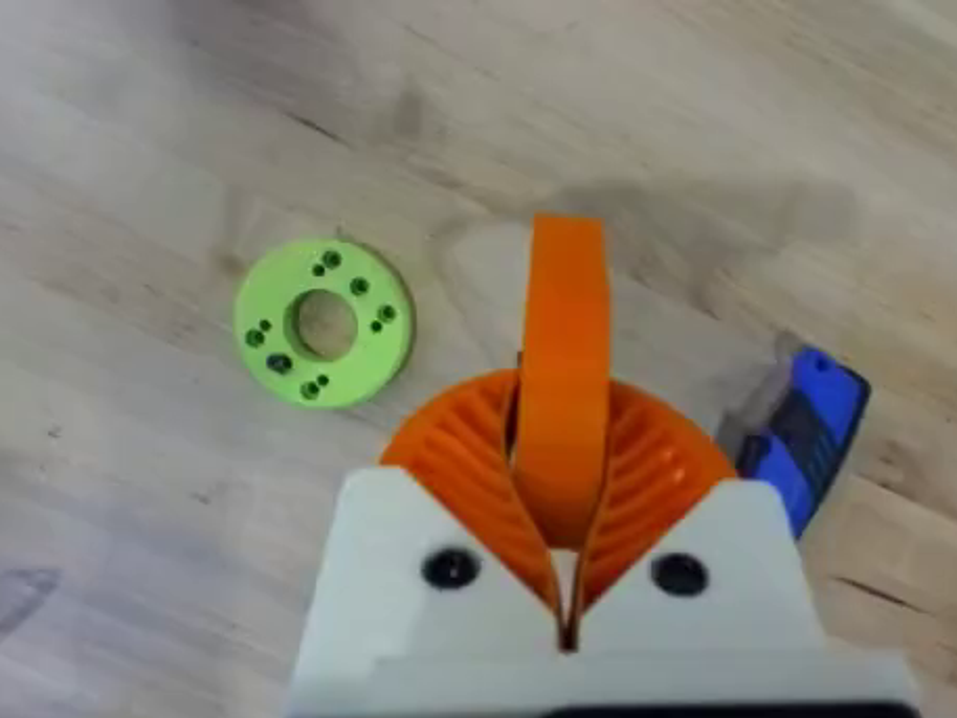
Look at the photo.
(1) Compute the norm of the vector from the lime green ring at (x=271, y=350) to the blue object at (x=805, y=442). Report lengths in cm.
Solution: approximately 28.1 cm
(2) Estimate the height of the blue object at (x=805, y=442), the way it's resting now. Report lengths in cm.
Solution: approximately 4.1 cm
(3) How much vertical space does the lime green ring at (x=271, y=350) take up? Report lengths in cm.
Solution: approximately 2.4 cm
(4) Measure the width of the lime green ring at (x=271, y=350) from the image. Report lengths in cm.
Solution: approximately 9.0 cm
